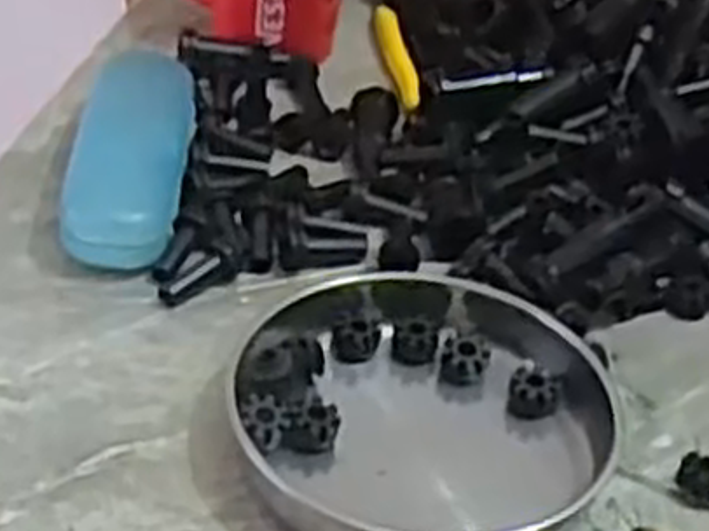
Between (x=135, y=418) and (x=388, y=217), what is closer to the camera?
(x=135, y=418)

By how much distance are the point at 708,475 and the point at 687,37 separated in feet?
0.940

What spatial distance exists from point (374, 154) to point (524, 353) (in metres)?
0.154

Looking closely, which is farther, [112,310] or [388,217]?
[388,217]

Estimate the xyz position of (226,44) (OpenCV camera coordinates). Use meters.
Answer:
(-0.069, -0.118, 0.724)

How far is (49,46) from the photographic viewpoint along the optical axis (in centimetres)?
112.7

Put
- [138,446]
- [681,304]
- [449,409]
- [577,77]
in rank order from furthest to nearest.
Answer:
[577,77], [681,304], [449,409], [138,446]

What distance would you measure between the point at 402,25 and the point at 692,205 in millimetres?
233

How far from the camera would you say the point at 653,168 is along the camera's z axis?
636mm

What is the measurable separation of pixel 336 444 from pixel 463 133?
0.210 m

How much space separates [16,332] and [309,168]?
0.181 m

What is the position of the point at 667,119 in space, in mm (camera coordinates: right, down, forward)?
(150, -70, 660)

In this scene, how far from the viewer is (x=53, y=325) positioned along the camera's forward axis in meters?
0.549

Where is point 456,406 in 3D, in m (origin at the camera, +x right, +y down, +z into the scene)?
(0.041, 0.057, 0.553)

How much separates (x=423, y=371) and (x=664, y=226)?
0.135 metres

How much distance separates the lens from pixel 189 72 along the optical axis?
2.296 feet

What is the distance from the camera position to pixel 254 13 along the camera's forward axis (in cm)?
73.6

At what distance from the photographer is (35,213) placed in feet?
2.010

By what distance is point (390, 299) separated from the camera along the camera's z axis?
609 mm

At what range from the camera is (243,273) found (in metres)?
0.590

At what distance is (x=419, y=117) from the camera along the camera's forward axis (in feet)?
2.286

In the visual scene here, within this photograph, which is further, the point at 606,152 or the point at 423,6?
the point at 423,6

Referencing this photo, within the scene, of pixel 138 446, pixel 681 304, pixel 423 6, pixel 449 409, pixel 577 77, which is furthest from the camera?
pixel 423 6
